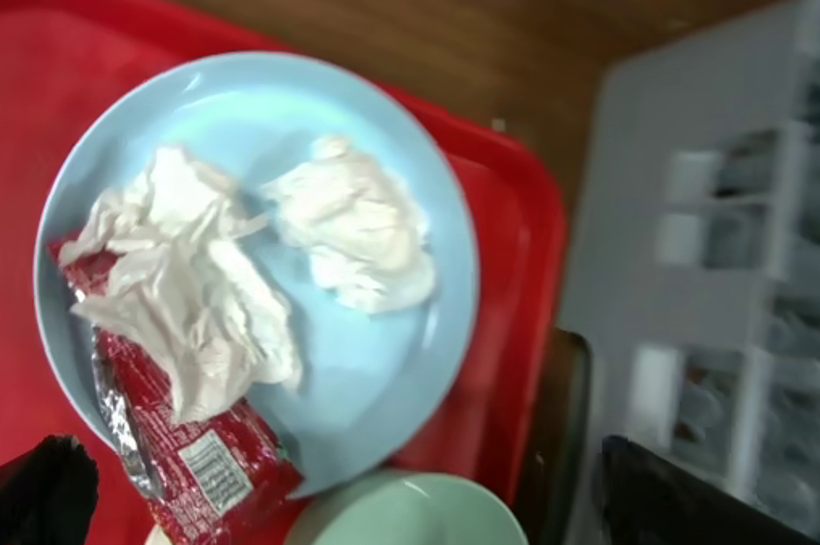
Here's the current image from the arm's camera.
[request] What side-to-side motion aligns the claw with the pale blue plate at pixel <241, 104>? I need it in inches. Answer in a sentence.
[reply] The off-center distance of the pale blue plate at pixel <241, 104> from the gripper centerline is 1.8 inches to the left.
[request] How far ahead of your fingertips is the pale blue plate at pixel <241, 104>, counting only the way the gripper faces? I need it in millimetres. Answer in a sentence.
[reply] Looking down the gripper's axis, the fingertips are behind the pale blue plate at pixel <241, 104> by 168 millimetres.
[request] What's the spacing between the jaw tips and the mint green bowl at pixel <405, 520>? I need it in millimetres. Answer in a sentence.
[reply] The gap between the jaw tips and the mint green bowl at pixel <405, 520> is about 184 millimetres.
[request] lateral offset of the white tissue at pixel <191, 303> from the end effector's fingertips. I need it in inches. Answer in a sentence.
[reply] Measured left/right from the fingertips, the white tissue at pixel <191, 303> sits 2.2 inches to the left.
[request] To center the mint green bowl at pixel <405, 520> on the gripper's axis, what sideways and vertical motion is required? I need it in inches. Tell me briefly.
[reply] Shift 1.2 inches to the right and 5.8 inches down.
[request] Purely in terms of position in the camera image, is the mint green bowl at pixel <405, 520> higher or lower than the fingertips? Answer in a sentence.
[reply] In the camera image, the mint green bowl at pixel <405, 520> appears lower than the fingertips.
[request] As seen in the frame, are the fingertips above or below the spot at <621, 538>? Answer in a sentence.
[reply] The fingertips appear above the spot at <621, 538> in the frame.
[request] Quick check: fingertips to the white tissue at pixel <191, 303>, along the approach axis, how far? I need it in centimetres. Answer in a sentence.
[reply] Measured along the approach axis, the fingertips are short of the white tissue at pixel <191, 303> by 9.7 centimetres.
